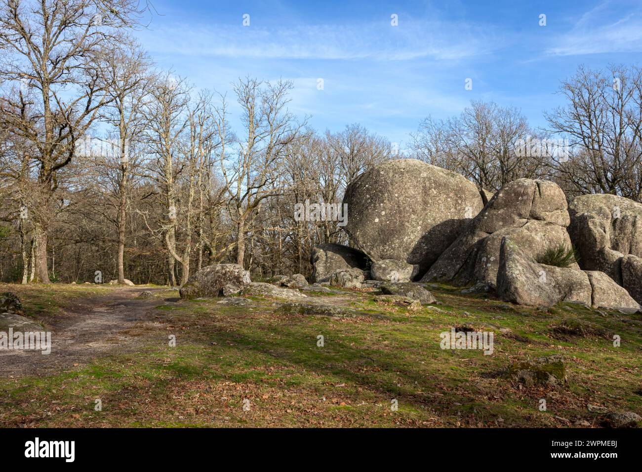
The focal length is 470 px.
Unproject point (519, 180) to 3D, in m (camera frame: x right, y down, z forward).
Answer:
(9.35, -2.61, 21.88)

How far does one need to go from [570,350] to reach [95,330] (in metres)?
11.6

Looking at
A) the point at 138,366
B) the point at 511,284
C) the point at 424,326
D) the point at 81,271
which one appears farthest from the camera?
the point at 81,271

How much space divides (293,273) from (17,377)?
112ft

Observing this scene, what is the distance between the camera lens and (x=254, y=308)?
14.6 metres

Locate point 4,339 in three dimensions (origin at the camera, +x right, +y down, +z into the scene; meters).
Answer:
(-6.92, 2.26, 10.18)

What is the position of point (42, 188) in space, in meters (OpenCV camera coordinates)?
(-13.66, -2.34, 22.80)

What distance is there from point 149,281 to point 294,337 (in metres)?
36.3

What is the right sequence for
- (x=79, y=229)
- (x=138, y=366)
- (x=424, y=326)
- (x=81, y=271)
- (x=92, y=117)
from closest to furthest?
(x=138, y=366)
(x=424, y=326)
(x=92, y=117)
(x=79, y=229)
(x=81, y=271)

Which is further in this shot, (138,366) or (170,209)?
(170,209)

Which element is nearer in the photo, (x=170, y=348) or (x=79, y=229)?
(x=170, y=348)

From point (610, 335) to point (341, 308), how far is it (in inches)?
275

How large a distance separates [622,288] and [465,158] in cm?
2727

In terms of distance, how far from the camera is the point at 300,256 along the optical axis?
3944cm

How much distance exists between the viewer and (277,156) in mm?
32188

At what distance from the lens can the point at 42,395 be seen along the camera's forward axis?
21.5 feet

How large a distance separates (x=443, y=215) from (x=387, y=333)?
1476 cm

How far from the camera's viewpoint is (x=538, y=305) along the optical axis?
50.9ft

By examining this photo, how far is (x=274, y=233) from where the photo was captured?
42.3 meters

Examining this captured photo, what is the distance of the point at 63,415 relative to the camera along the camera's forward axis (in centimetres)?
577

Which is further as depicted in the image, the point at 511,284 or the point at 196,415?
the point at 511,284

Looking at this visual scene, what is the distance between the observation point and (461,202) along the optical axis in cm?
2514

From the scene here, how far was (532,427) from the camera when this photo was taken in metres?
5.85
